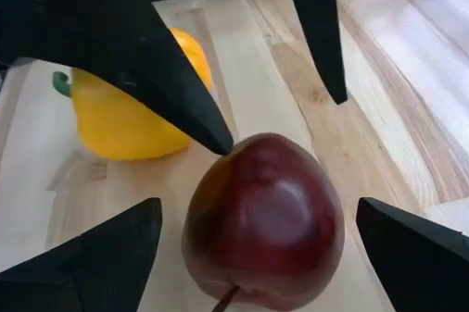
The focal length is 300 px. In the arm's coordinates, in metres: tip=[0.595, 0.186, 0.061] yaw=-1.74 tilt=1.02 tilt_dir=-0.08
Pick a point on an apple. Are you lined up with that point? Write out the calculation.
Apple: pixel (262, 220)
Where the gripper would land, going straight down: (266, 213)
Offset right in the image ≈ -0.001 m
Offset up in the image ≈ -0.006 m
Image right, in the arm's axes = (cos(yaw), sin(yaw)) = (cos(-1.74), sin(-1.74)) = (-0.168, -0.986)
Image up, in the arm's axes = (-sin(yaw), cos(yaw)) = (0.986, -0.168)
Move = offset right · image right + offset up · image up = -0.001 · (-0.168, -0.986) + (-0.006) · (0.986, -0.168) = (-0.006, 0.002) m
New position = tip + move = (0.595, 0.186) + (-0.006, 0.002) = (0.589, 0.188) m
Length of the move = √((-0.006)² + 0.002²) = 0.006 m
Lined up (within 0.02 m)? 0.006 < 0.02, so yes
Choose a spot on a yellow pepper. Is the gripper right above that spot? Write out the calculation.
Yellow pepper: pixel (129, 108)
Where the gripper would land, going straight down: (266, 213)
Offset right in the image ≈ -0.065 m
Offset up in the image ≈ 0.061 m
Image right, in the arm's axes = (cos(yaw), sin(yaw)) = (cos(-1.74), sin(-1.74)) = (-0.168, -0.986)
Image up, in the arm's axes = (-sin(yaw), cos(yaw)) = (0.986, -0.168)
Move = offset right · image right + offset up · image up = -0.065 · (-0.168, -0.986) + 0.061 · (0.986, -0.168) = (0.071, 0.054) m
New position = tip + move = (0.595, 0.186) + (0.071, 0.054) = (0.666, 0.240) m
Length of the move = √(0.071² + 0.054²) = 0.089 m
Lined up (within 0.02 m)? 0.089 ≥ 0.02, so no
